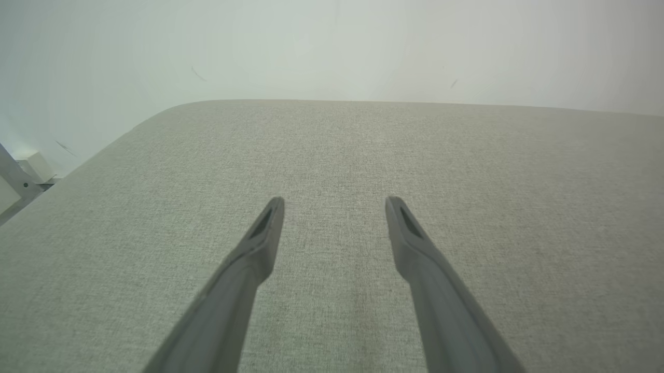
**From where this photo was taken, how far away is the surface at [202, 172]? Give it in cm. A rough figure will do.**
27 cm.

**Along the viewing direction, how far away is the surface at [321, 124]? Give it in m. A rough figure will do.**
0.34 m.

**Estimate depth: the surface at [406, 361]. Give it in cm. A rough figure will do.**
15 cm.

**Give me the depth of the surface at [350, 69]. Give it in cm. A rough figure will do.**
57 cm.

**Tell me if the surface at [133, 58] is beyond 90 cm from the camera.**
No.

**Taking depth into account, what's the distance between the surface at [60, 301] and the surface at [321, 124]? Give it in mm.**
307 mm.

